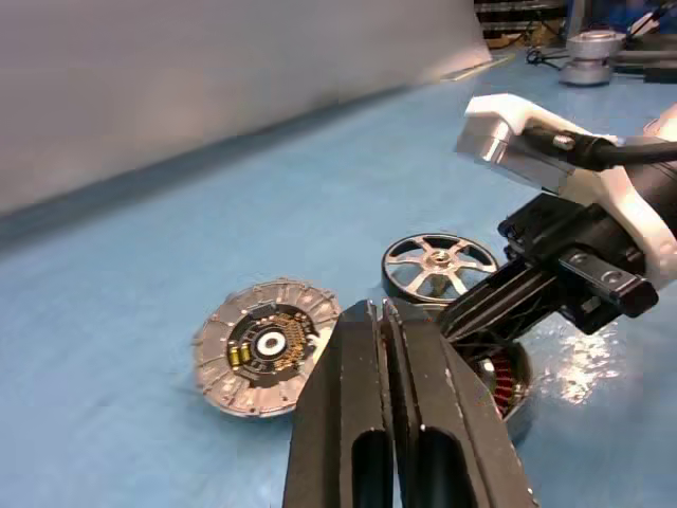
the spoked rotor near [440, 267] camera distance (inches) = 11.8
estimated depth of point [115, 454] (inches) = 8.7
point [42, 423] depth from viewpoint (inches) = 9.4
spatial distance point [42, 423] to the spoked rotor near [440, 267] (inches) = 10.6
viewer distance to point [169, 329] (inches) = 11.7
